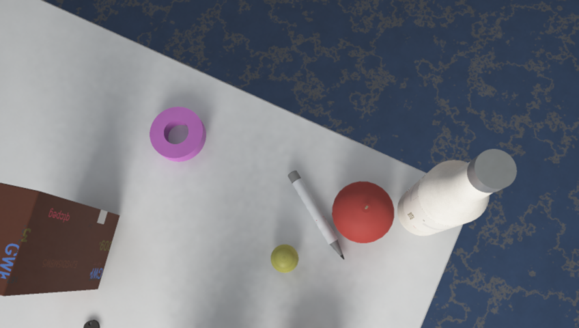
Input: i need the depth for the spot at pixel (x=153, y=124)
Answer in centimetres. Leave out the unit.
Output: 58
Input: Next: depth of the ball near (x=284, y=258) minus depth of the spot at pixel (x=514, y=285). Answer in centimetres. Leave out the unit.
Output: -74
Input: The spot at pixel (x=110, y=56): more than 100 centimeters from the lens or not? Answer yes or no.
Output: no
